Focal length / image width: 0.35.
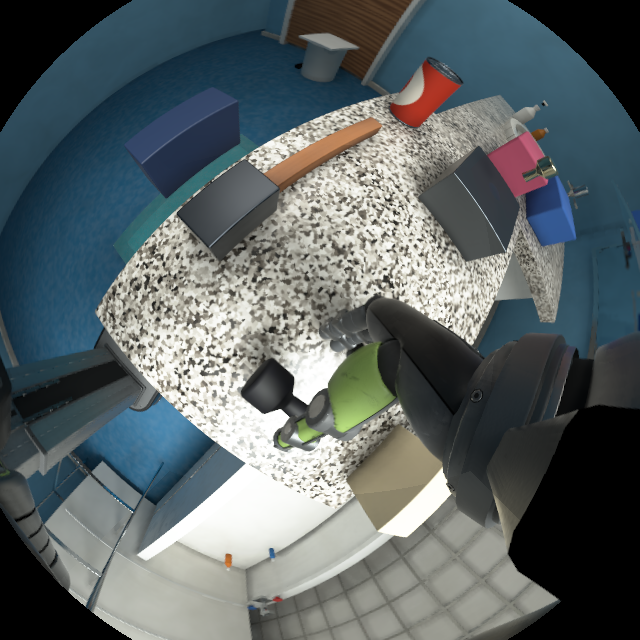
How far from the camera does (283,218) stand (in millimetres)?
213

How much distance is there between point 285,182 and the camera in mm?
196

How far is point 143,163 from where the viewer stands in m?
0.114

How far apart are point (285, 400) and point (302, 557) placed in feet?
4.607

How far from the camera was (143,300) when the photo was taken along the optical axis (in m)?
0.178

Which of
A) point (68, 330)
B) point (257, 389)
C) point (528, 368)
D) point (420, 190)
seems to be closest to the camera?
point (528, 368)

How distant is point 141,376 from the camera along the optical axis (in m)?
0.692

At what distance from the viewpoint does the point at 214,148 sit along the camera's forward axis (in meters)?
0.172

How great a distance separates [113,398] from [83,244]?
108.4 centimetres

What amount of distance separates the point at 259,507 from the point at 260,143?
6.651 feet

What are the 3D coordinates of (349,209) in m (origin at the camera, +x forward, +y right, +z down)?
(0.230, 0.033, -0.125)

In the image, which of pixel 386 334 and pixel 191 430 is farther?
pixel 191 430

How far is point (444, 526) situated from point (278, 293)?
1.256m

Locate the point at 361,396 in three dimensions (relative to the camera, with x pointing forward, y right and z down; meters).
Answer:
(0.086, 0.017, 0.031)

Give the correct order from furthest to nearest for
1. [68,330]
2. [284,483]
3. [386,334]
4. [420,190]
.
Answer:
[68,330] > [420,190] > [284,483] > [386,334]

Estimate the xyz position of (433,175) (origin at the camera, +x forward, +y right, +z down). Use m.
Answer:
(0.265, 0.176, -0.224)

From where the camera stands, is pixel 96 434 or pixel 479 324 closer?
pixel 479 324

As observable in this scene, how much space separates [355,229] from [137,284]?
24.4 centimetres

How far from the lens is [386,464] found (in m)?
0.209

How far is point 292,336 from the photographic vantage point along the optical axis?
8.52 inches

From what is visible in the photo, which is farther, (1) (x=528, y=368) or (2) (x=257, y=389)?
(2) (x=257, y=389)

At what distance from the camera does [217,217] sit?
155 mm

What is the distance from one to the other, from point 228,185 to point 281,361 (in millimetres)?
171
